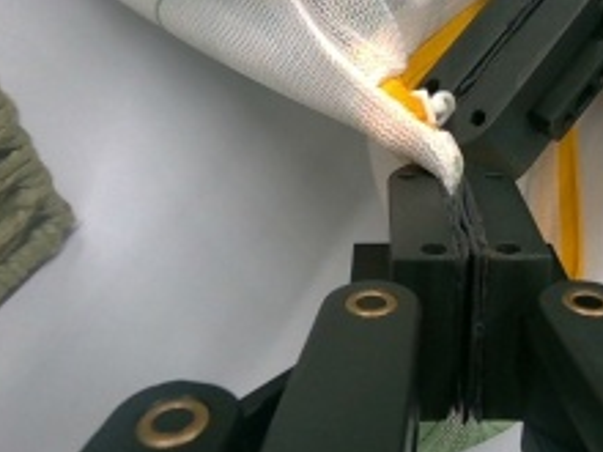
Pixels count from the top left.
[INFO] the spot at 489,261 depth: 3.1 inches
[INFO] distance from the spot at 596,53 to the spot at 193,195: 4.3 inches
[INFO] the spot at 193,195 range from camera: 6.7 inches
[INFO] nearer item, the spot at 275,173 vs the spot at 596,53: the spot at 596,53
